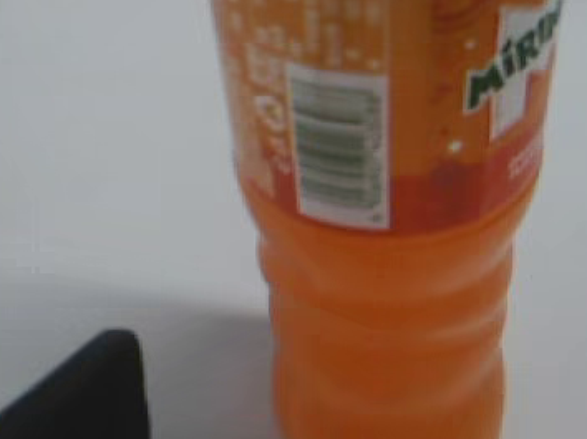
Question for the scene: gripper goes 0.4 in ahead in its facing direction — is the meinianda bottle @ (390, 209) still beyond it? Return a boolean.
True
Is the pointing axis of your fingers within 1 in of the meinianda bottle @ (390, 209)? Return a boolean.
True
